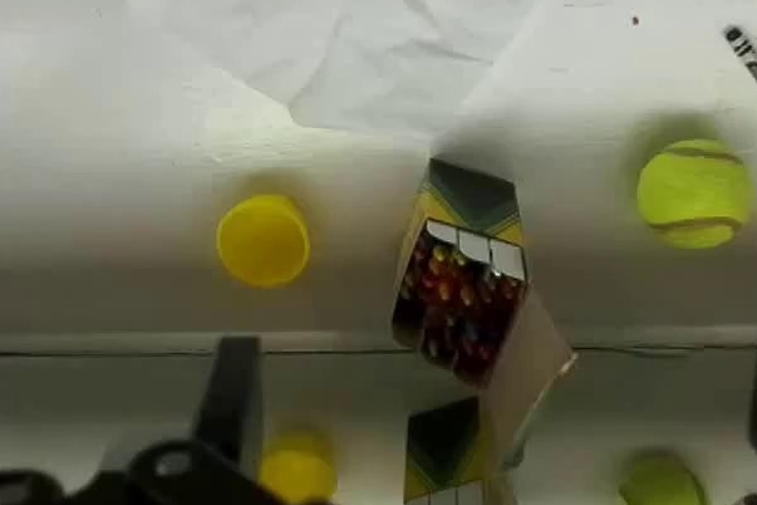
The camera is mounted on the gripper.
The width across the yellow cup works out to 61 mm.
Measured in 3D, the distance from the open crayon box at (465, 283) to the yellow cup at (263, 241) is 154 mm.
The tennis ball is at a depth of 510 mm.
